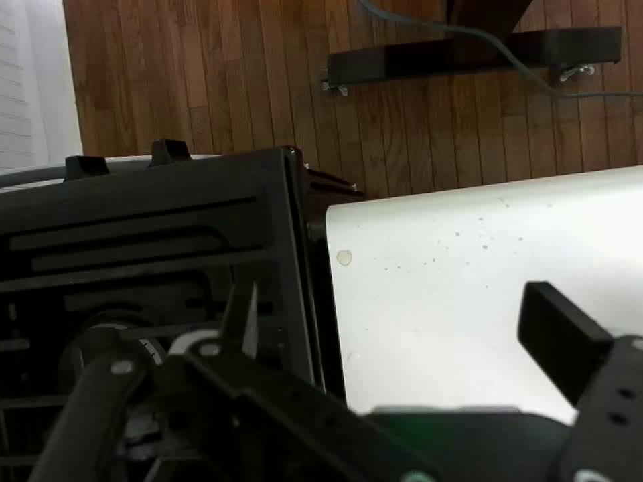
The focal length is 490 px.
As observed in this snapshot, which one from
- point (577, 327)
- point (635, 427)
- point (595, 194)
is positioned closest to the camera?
point (635, 427)

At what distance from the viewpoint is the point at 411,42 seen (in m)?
1.119

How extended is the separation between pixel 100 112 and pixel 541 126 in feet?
3.574

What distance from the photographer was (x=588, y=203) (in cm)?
35.4

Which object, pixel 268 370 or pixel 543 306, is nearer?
pixel 268 370

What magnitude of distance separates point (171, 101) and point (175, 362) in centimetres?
124.6

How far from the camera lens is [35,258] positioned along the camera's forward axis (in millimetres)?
432

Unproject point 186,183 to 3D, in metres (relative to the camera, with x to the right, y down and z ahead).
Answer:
(-0.105, -0.044, 0.377)

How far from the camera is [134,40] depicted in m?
1.252

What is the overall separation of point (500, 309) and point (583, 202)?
0.310 feet

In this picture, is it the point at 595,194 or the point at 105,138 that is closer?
the point at 595,194

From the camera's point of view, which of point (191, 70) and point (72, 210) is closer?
point (72, 210)

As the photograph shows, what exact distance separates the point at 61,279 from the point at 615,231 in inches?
17.07

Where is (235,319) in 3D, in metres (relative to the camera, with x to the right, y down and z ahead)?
(-0.023, 0.021, 0.130)

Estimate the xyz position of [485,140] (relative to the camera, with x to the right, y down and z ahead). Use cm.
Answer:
(36.6, -22.6, 112.2)

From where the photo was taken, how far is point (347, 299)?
39.0cm

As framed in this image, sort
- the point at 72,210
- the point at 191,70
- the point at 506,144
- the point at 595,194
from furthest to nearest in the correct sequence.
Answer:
the point at 191,70, the point at 506,144, the point at 72,210, the point at 595,194

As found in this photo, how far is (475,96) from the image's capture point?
1.118m

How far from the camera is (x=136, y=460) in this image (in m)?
0.098

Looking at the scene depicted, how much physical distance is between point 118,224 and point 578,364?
1.219ft

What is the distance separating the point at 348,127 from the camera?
117.1cm

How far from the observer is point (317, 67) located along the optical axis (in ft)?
3.843

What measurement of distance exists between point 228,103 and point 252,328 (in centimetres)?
115.6
